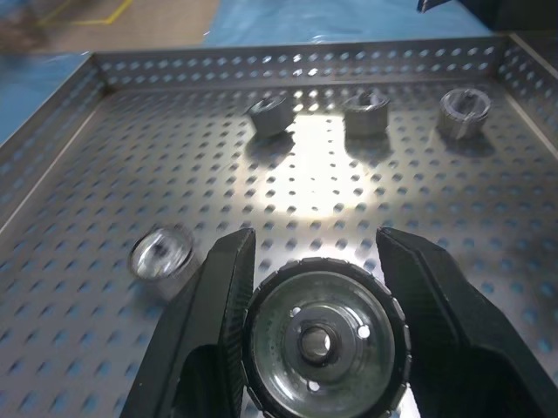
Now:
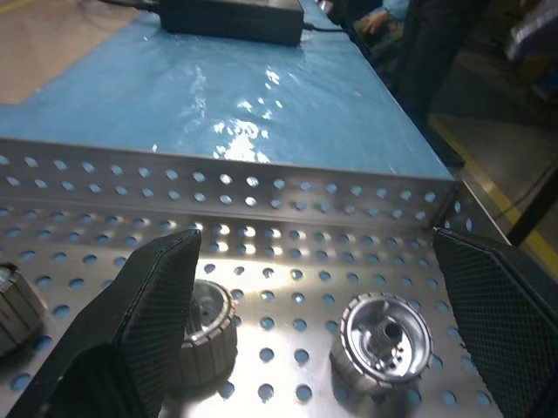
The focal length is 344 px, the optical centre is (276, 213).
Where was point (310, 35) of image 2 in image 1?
out of view
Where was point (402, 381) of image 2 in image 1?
[472, 120]
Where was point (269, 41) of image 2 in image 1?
out of view
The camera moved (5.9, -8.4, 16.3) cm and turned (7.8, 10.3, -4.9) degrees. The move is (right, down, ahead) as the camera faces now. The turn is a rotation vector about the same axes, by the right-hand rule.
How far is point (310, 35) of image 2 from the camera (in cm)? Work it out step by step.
In image 1: out of view, so can't triangulate
Estimated depth ≈ 61.6 cm
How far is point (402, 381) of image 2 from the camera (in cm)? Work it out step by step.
In image 1: (472, 120)
Lens distortion: small
Without the rotation = (472, 120) rotated by (-7.8, -10.3, 4.9) degrees = (398, 187)
Shift in y = 187 − 381 = -194 px
Pixels from centre = 187 − 213 = -26 px
Depth = (focal length × move down − pixels from centre × move ahead) / shift = (344 × (-8.4) − (-26) × 16.3) / (-194) = (-2889.6 − (-423.8)) / (-194) = -2465.8 / (-194) = 12.7 cm
